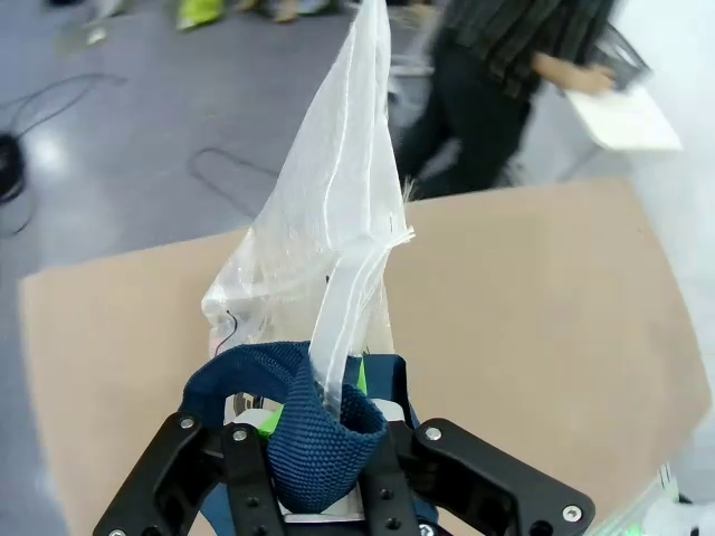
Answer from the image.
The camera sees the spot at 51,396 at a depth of 1.2 ft.
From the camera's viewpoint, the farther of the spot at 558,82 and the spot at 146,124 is the spot at 146,124.
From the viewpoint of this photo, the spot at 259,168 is 5.3 ft away.
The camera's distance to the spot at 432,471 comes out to 0.3 ft.
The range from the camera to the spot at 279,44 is 6.4 ft.
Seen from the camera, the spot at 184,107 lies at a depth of 5.4 ft.
